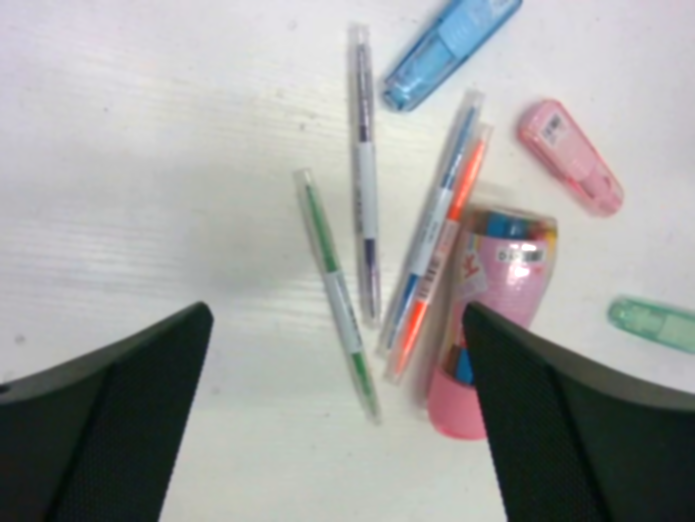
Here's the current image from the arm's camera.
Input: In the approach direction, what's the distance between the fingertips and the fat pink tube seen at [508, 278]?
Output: Roughly 5.1 cm.
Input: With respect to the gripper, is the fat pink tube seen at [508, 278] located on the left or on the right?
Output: Right.
